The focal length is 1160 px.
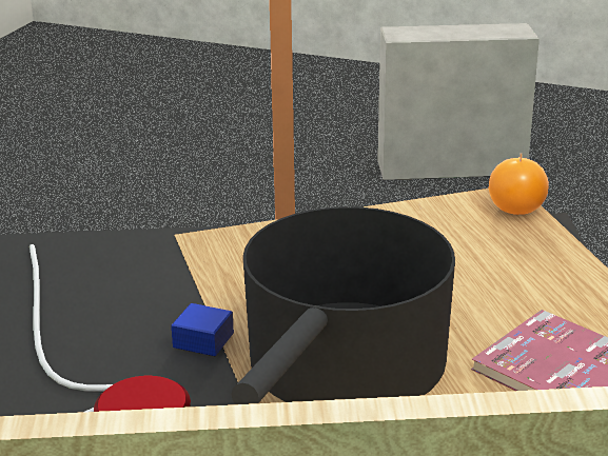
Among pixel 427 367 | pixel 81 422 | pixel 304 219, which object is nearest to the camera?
pixel 81 422

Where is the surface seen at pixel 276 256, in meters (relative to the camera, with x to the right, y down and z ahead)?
(-0.028, 0.029, 1.169)

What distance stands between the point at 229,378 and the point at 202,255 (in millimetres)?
245

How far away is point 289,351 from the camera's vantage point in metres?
0.93

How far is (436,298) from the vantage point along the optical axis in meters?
1.04

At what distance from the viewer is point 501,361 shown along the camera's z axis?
1112 millimetres

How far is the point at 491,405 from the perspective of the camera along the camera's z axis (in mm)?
613

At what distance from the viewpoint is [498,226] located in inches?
54.51

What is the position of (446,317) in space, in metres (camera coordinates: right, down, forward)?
(0.133, 0.084, 1.079)

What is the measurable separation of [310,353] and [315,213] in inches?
7.43

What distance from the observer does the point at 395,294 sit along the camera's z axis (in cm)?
120.6

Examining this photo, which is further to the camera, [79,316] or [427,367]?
[79,316]

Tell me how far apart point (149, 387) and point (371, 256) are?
0.28 meters

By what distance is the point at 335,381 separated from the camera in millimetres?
1044

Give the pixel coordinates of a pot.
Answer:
(346,277)

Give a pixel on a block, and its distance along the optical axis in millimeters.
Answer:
(202, 330), 1140 millimeters

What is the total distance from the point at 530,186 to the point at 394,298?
10.55 inches

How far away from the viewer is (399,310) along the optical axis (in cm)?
101.7
